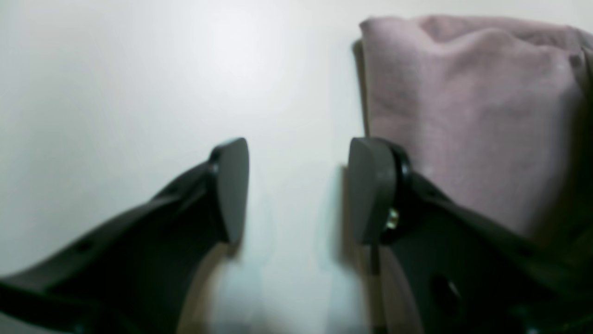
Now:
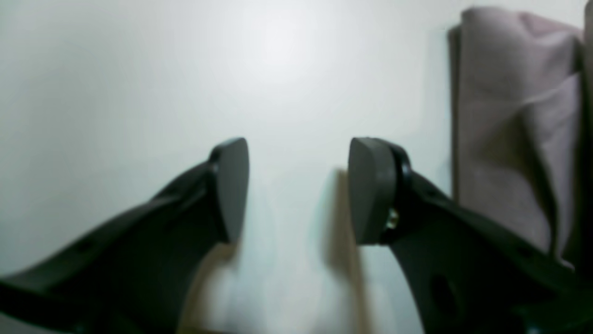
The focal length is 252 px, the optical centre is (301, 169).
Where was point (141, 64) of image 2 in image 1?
out of view
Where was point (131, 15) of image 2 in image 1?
out of view
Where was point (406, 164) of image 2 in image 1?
on the gripper
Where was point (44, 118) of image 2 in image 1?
out of view
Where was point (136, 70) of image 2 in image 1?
out of view
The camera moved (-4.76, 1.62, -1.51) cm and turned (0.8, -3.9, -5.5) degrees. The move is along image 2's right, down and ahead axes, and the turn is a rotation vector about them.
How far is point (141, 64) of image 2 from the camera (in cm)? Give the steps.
Same point in image 1: out of view, so can't triangulate
Depth ~ 12.4 cm
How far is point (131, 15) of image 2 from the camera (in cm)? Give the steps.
Same point in image 1: out of view, so can't triangulate
Depth ~ 12.4 cm
